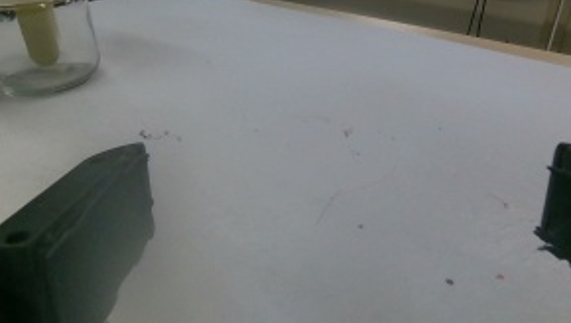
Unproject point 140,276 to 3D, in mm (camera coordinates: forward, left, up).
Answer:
(184, 59, -47)

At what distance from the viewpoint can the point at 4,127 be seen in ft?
0.957

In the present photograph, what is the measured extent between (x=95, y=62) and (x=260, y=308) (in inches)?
10.66

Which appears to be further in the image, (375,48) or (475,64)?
(375,48)

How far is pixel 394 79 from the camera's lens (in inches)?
13.58

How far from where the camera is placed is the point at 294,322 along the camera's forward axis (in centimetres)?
16.4

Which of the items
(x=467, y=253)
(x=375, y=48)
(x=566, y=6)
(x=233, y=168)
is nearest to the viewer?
(x=467, y=253)

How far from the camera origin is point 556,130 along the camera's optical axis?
27.2cm

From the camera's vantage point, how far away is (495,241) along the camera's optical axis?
0.193m

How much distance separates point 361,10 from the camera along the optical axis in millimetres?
1611

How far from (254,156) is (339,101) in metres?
0.091

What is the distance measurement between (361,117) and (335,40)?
0.536 ft

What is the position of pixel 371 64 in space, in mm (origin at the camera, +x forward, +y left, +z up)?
(373, -77, 87)

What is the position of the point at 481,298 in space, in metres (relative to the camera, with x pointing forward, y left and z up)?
(0.168, -0.077, -0.054)

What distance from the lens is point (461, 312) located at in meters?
0.164

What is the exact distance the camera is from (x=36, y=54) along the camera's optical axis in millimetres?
311

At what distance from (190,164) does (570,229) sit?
0.203 metres

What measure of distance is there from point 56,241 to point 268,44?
15.05 inches

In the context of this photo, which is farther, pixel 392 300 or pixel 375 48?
pixel 375 48

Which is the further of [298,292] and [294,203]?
[294,203]

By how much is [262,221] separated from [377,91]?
16.6cm

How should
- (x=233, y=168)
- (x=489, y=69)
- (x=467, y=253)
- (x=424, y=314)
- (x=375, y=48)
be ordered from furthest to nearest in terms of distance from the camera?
(x=375, y=48) → (x=489, y=69) → (x=233, y=168) → (x=467, y=253) → (x=424, y=314)

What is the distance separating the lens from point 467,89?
32.6 cm
